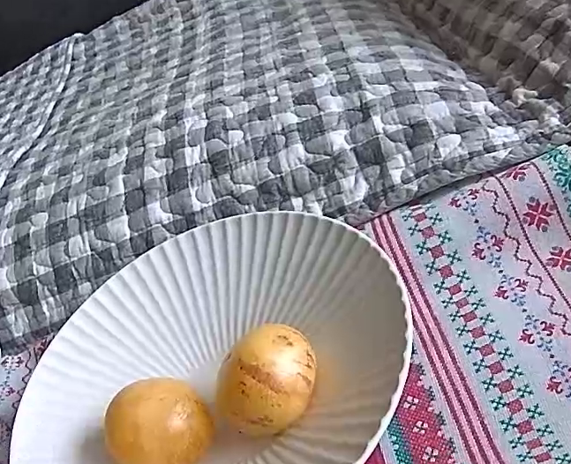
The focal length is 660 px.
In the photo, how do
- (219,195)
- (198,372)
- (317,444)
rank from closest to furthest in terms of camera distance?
(317,444) → (198,372) → (219,195)

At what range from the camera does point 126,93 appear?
57.9 centimetres

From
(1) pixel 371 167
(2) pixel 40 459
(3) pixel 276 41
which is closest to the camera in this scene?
(2) pixel 40 459

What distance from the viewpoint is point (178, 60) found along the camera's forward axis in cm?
59.5

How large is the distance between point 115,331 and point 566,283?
0.808ft

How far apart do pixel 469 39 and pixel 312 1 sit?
179mm

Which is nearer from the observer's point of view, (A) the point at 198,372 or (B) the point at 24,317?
(A) the point at 198,372

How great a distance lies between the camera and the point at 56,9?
80.0 cm

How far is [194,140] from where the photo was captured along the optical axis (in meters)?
0.433

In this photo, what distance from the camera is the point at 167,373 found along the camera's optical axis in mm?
350

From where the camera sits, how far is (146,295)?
37.5 centimetres

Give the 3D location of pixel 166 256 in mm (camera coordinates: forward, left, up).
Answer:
(382, 70, -14)

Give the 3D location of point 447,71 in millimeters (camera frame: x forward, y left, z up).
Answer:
(430, -111, 110)

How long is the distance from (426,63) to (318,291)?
0.645ft

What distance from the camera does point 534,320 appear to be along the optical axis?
29.2 cm

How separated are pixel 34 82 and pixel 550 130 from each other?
0.610m

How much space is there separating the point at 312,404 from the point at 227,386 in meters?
0.040

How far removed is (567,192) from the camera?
320 mm

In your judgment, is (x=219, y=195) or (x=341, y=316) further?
(x=219, y=195)

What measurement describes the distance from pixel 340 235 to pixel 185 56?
334mm

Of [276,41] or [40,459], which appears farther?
[276,41]

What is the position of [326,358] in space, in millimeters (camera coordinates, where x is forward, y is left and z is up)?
(302, -19, -59)

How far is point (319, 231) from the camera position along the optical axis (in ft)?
1.124
